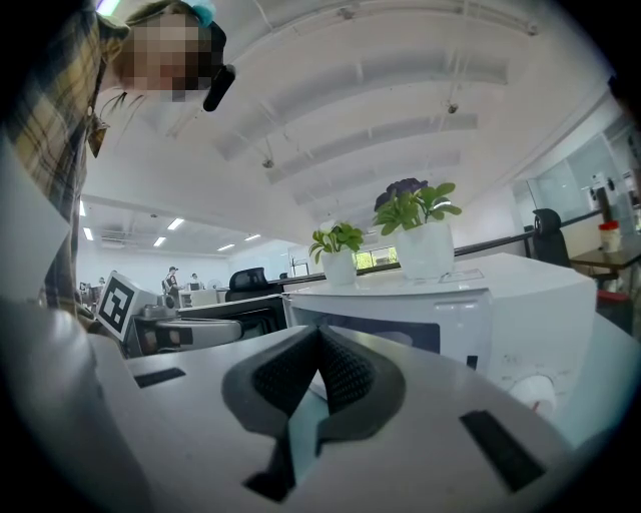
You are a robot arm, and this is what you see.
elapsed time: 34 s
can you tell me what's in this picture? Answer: it's a fisheye view from a gripper in a bright, white office-like room, with a white microwave that has two potted plants on top and a person in a plaid shirt leaning in at the left.
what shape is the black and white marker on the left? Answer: it's square, tilted at an angle.
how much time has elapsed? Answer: 34 seconds
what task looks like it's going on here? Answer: someone seems to be using a gripper near a microwave, but the exact task isn't clear.
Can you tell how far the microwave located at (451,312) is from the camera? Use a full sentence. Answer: The camera is separated from the microwave located at (451,312) by 0.10 m.
